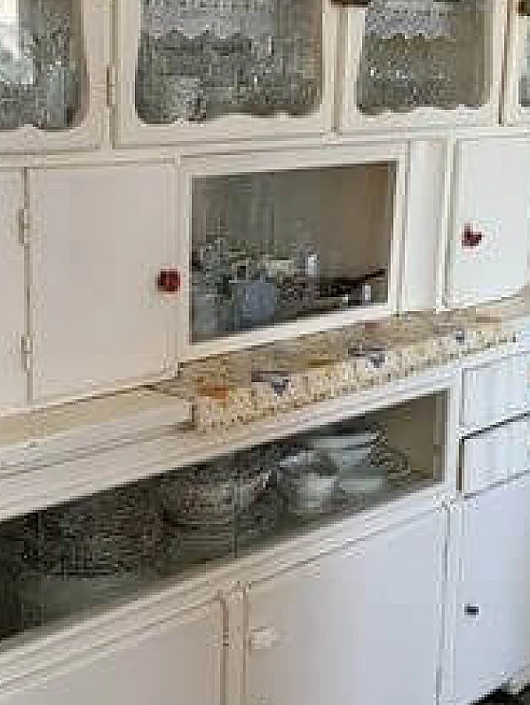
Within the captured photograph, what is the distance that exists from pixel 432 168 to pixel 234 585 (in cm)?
88

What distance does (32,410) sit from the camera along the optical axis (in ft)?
5.29

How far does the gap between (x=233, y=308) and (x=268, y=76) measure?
389 mm

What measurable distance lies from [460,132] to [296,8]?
0.44 metres

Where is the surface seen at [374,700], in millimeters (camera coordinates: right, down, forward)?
(193, 619, 2141)

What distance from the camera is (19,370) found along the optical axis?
159 cm

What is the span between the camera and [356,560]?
203 centimetres

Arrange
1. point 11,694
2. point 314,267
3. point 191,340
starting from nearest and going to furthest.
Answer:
point 11,694 < point 191,340 < point 314,267

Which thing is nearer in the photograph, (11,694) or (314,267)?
(11,694)

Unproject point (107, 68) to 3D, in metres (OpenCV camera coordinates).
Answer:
(-0.21, -0.38, 1.62)

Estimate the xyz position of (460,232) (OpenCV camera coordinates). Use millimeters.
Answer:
(368, -227, 2292)

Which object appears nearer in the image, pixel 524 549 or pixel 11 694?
pixel 11 694

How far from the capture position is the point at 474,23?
231cm

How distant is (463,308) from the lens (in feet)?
7.67

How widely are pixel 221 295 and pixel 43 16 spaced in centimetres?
62

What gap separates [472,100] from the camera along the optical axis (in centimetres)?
230

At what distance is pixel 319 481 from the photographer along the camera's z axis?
6.89 feet

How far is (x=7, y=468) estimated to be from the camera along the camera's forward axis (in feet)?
4.87

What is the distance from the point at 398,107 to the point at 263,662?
997 millimetres

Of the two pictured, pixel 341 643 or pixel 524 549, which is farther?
pixel 524 549

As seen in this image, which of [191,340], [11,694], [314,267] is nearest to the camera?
[11,694]

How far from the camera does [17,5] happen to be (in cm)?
155

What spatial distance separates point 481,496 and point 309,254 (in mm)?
565
